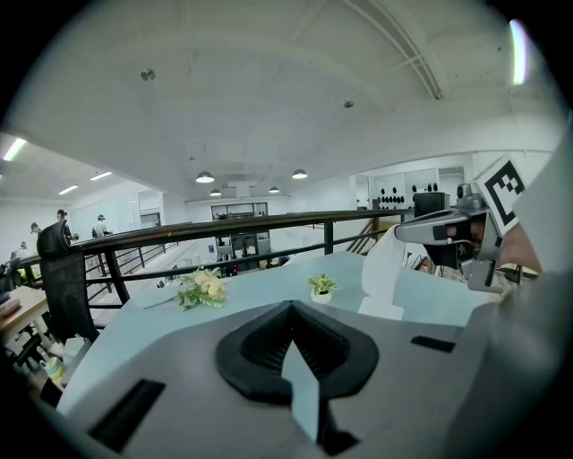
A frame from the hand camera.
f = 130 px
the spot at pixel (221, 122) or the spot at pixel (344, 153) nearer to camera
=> spot at pixel (221, 122)
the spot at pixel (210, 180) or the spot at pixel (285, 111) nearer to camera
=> spot at pixel (285, 111)
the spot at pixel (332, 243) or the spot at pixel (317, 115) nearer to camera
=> spot at pixel (332, 243)
